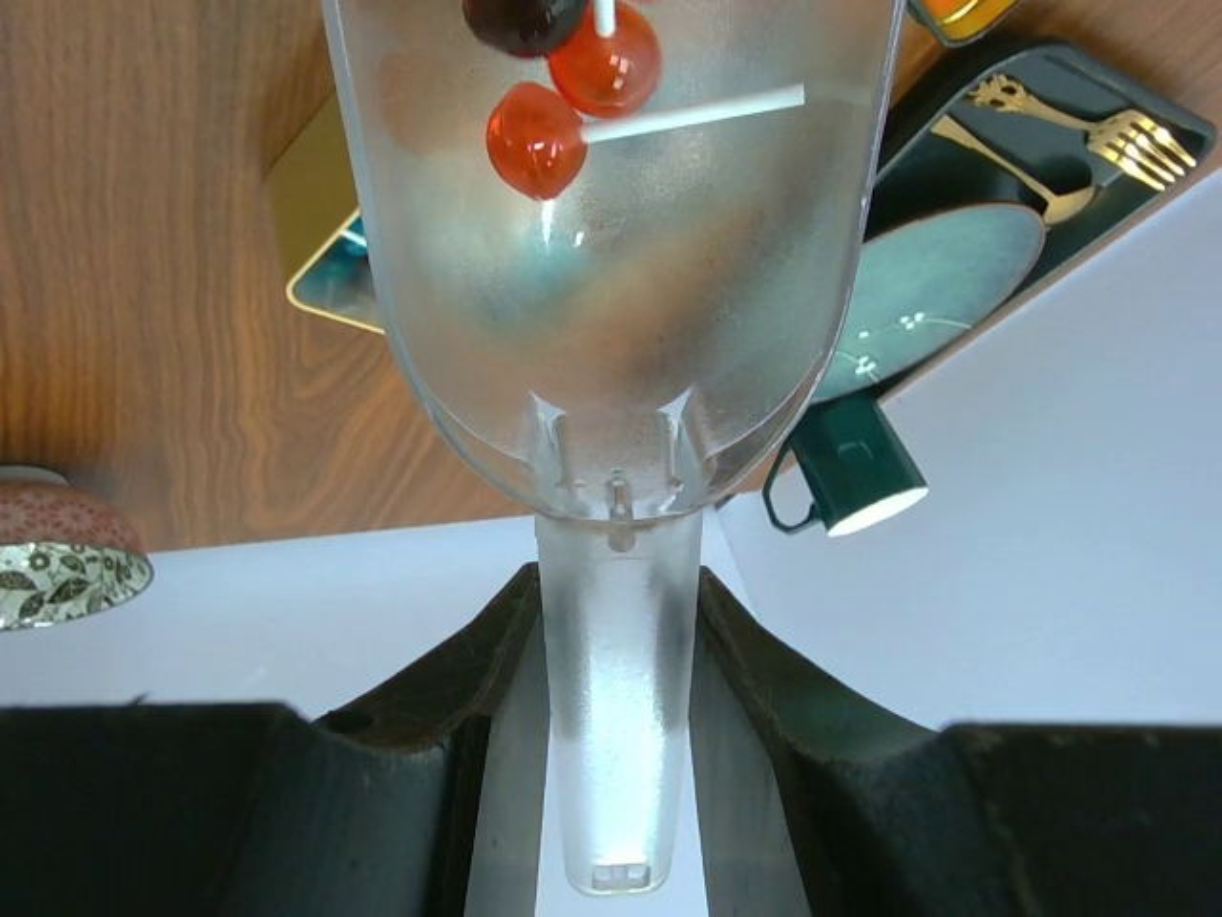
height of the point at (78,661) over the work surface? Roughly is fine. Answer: approximately 56 mm
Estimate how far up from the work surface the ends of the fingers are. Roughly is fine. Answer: approximately 184 mm
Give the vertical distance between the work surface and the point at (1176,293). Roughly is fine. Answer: approximately 34 mm
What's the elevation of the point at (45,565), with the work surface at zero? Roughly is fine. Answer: approximately 32 mm
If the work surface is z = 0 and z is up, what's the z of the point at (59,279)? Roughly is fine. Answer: approximately 0 mm
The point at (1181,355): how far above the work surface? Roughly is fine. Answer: approximately 74 mm
